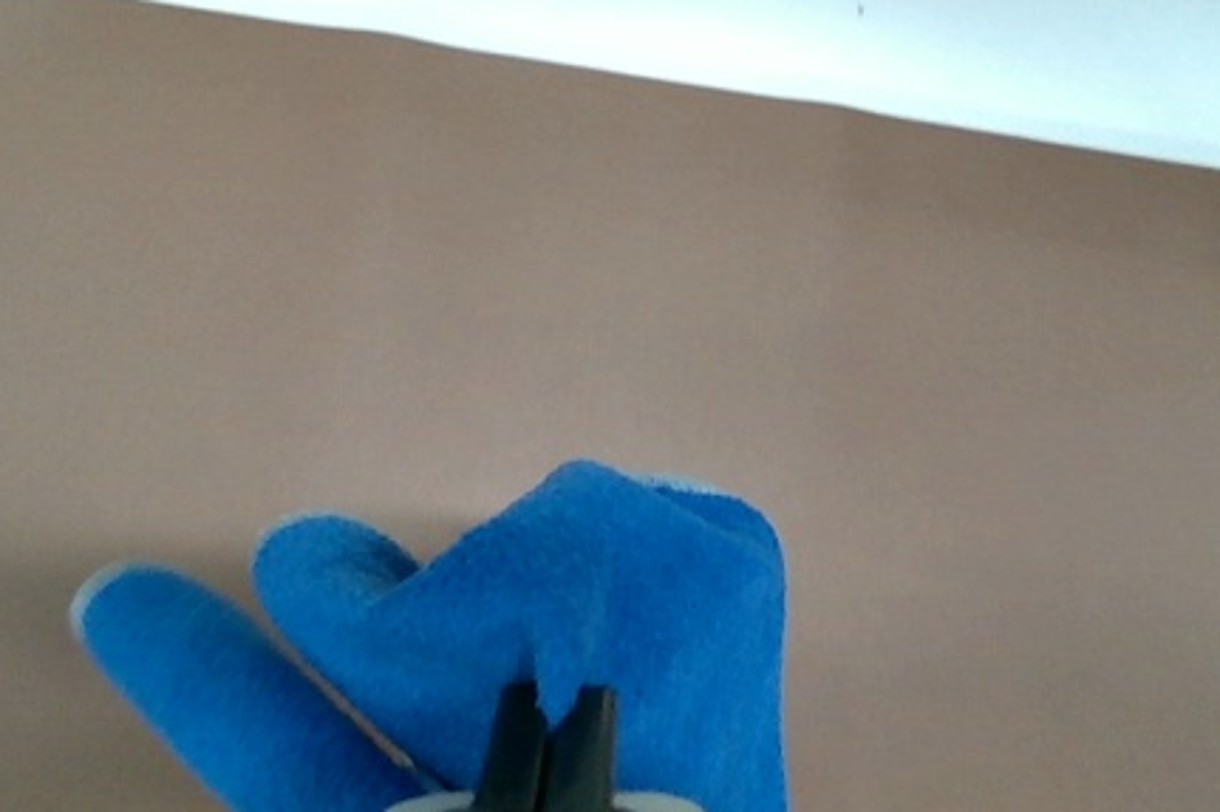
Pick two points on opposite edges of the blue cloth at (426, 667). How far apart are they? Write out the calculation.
True span ≈ 11.6 cm
Endpoints: (113, 679), (778, 654)
Span in pixels = √((778 − 113)² + (679 − 654)²) = 665 px
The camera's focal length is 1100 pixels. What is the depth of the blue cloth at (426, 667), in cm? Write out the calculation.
Distance from the camera = focal length × true span ÷ span in pixels = 1100 × 11.6 ÷ 665 = 19.2 cm
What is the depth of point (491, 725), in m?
0.147
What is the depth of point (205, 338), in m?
0.422
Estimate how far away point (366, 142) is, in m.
0.450
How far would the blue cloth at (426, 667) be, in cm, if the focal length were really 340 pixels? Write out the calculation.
Distance from the camera = focal length × true span ÷ span in pixels = 340 × 11.6 ÷ 665 = 5.9 cm
